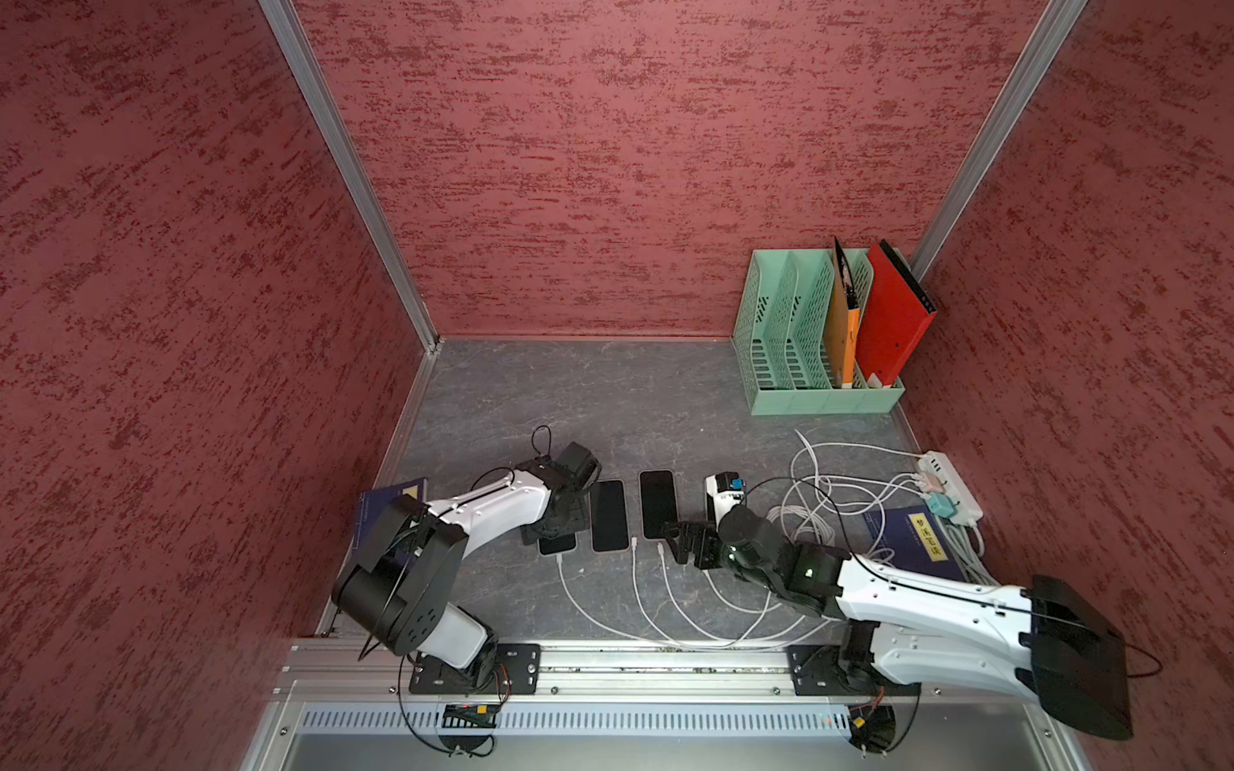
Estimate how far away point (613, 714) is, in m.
0.72
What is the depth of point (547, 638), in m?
0.79
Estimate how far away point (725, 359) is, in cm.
119.9
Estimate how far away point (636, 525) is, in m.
0.91
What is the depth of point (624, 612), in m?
0.82
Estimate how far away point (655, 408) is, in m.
1.09
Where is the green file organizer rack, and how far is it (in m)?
(774, 329), 1.181 m
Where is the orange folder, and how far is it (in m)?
(843, 354), 0.953 m
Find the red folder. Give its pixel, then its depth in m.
(884, 344), 0.950 m
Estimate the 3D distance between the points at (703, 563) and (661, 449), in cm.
35.6
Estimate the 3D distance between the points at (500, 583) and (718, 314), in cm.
80.3
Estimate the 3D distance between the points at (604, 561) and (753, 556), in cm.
35.5
